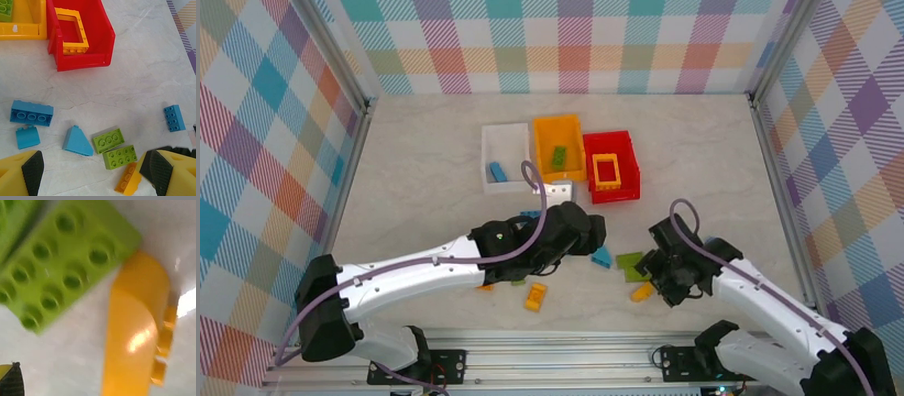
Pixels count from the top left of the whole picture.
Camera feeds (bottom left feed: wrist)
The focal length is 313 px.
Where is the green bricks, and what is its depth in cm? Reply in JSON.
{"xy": [66, 265], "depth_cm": 12.0}
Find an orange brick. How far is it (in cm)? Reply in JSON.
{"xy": [135, 333], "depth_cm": 10.8}
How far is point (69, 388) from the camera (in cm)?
18.0
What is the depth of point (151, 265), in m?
0.123
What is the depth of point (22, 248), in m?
0.123
